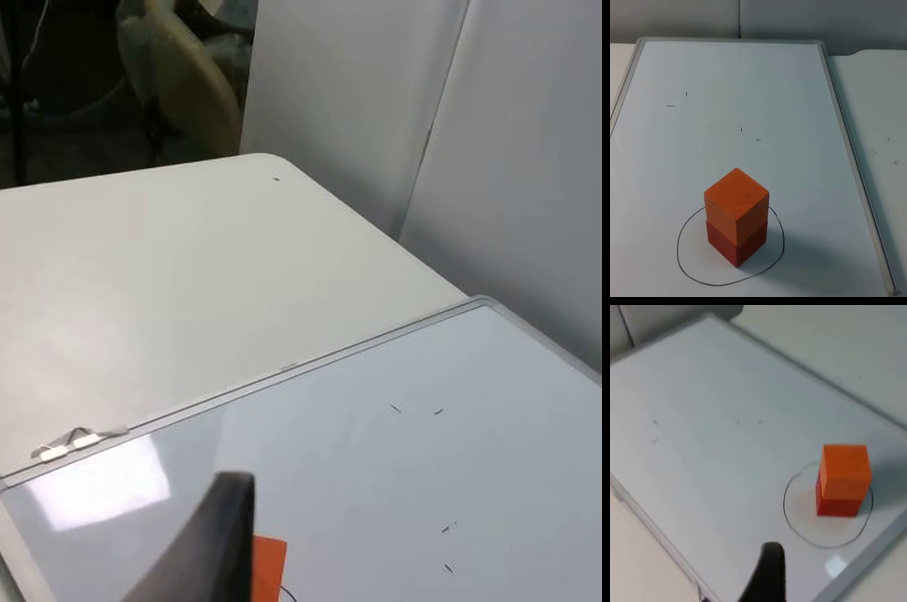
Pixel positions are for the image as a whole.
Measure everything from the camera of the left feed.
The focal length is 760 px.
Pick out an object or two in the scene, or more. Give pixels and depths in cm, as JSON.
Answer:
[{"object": "orange cube", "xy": [269, 570], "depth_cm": 42.8}]

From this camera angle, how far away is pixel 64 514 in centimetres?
55.4

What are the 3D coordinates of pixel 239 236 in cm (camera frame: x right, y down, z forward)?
(-7.6, -7.9, 93.4)

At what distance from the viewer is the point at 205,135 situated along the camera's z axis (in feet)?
6.778

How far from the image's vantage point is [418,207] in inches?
40.34

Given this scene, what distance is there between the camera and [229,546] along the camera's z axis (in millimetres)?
90

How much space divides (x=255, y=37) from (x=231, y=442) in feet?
2.633

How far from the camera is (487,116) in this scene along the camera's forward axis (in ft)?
2.959

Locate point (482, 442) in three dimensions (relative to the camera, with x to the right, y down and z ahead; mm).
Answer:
(164, 130, 696)

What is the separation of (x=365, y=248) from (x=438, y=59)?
24.2 cm

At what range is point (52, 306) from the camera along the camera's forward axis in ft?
2.481

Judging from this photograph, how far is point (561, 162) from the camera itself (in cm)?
83.5

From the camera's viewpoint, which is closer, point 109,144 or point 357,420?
point 357,420

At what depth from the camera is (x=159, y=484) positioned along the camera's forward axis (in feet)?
1.941

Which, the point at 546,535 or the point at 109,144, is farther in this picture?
the point at 109,144

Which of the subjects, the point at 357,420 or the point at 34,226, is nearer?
the point at 357,420

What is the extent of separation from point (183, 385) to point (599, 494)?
378 millimetres

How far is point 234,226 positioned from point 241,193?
0.090 meters
